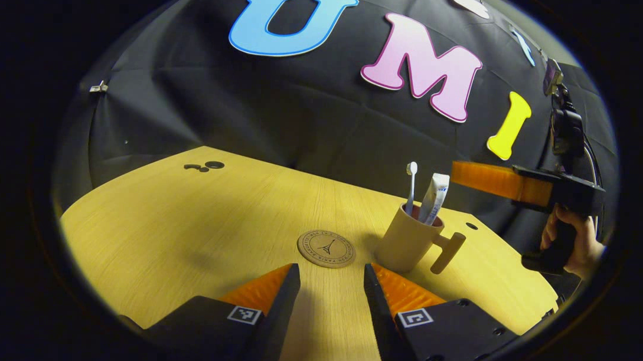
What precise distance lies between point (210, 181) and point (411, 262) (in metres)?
0.412

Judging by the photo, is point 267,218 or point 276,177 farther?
point 276,177

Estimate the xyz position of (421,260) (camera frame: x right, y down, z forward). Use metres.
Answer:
(0.177, 0.165, 0.278)

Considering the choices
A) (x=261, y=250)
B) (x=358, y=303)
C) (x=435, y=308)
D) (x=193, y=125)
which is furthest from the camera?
(x=193, y=125)

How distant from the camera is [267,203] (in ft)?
1.134

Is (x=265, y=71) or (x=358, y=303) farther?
(x=265, y=71)

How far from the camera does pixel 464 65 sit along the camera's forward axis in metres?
0.339

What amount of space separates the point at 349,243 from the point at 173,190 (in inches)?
13.12

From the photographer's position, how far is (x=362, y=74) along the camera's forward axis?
0.399 m

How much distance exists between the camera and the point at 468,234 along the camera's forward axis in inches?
17.40

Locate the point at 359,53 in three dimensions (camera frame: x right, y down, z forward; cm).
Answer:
(8.7, -36.6, 37.1)

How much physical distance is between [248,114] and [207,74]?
0.206 metres

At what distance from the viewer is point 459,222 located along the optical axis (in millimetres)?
531

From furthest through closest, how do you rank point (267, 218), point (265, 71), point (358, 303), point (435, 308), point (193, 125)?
1. point (193, 125)
2. point (265, 71)
3. point (267, 218)
4. point (358, 303)
5. point (435, 308)

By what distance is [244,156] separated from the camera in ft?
1.845

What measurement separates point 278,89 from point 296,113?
0.090 meters

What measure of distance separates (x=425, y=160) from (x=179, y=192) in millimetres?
639

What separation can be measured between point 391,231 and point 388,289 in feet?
0.536

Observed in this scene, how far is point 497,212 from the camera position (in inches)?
24.49

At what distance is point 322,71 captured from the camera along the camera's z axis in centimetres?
40.2

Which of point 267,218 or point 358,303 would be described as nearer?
point 358,303

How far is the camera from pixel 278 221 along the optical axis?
30.0cm

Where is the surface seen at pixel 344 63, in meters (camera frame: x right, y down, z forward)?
(0.051, -0.335, 0.388)
